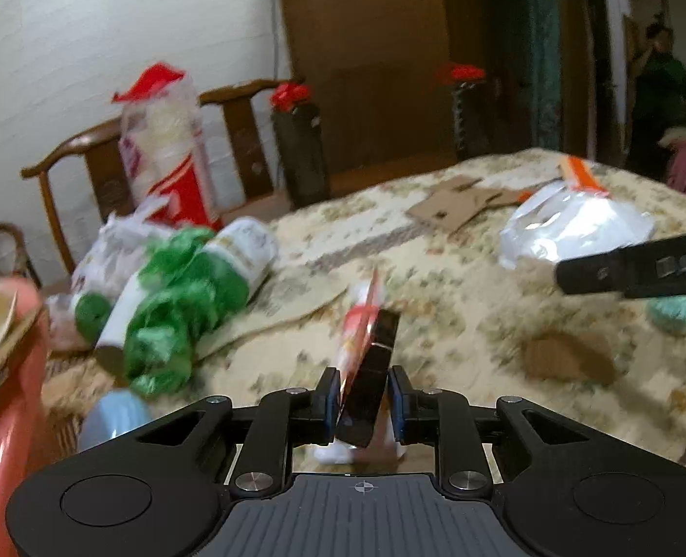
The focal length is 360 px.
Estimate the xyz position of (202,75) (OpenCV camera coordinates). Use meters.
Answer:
(-0.532, -0.757, 1.135)

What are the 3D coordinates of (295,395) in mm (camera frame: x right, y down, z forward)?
(-14, 34, 103)

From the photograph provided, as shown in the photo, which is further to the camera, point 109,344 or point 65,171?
point 65,171

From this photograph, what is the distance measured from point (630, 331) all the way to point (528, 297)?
0.09m

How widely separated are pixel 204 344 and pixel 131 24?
1306mm

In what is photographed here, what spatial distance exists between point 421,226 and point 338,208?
0.13 meters

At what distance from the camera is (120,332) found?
23.3cm

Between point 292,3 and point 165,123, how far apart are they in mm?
1158

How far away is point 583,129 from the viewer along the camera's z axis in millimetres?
1142

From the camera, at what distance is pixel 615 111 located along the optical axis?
197.3 centimetres

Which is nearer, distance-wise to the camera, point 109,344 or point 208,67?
point 109,344

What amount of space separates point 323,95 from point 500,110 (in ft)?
2.23

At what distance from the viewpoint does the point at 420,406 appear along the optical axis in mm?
99

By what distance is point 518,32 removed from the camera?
832 mm

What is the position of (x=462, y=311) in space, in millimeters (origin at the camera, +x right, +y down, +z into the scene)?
(88, 24, 257)

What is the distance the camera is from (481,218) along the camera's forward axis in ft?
1.25

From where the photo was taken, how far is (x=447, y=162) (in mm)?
599

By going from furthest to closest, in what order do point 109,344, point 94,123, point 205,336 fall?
1. point 94,123
2. point 205,336
3. point 109,344

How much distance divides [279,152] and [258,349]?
32.8 centimetres

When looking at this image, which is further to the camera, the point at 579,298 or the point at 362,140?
the point at 362,140

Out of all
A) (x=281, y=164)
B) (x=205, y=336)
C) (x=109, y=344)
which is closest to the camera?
(x=109, y=344)

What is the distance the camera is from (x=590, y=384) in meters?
0.17

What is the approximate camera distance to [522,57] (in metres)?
0.88
